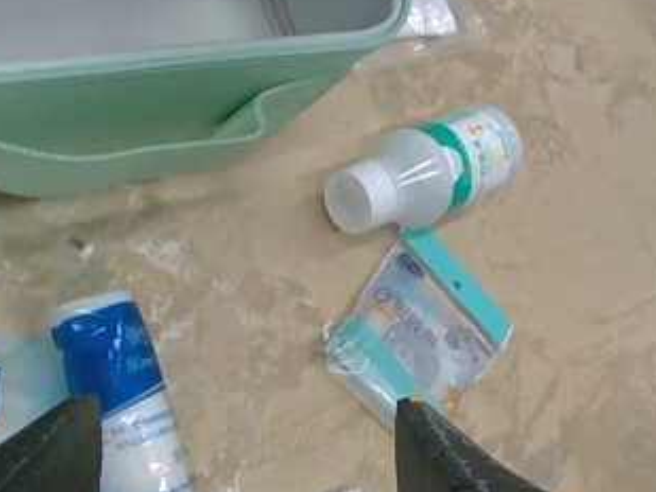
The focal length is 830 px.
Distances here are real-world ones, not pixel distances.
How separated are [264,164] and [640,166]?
28.1 centimetres

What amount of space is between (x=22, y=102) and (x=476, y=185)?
0.216 metres

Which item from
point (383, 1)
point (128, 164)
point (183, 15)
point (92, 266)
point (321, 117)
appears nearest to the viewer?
point (128, 164)

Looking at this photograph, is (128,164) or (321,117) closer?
(128,164)

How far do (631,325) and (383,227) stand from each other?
0.586 feet

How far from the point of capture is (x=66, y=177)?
25.9cm

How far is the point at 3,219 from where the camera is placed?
0.965 ft

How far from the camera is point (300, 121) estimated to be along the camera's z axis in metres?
0.388

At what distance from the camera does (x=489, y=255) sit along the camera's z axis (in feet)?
1.412

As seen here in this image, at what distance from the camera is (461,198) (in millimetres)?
381

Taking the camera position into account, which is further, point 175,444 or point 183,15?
point 183,15

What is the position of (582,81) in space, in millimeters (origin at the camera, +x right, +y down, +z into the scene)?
(159, -103, 529)

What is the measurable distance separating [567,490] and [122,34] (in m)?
0.299

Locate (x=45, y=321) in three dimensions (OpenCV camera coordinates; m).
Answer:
(-0.101, 0.027, 0.290)

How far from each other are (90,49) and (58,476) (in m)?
0.248

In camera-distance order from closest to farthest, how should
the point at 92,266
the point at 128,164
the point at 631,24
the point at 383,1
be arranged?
1. the point at 128,164
2. the point at 92,266
3. the point at 383,1
4. the point at 631,24

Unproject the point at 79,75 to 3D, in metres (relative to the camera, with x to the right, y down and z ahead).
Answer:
(-0.071, -0.049, 0.236)

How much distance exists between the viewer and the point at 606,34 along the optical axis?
0.562 m

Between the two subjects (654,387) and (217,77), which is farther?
(654,387)

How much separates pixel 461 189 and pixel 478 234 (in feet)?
0.199

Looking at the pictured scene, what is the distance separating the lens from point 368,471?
1.140 feet

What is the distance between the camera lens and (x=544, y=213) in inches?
18.40

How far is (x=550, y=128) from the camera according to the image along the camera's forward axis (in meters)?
0.494
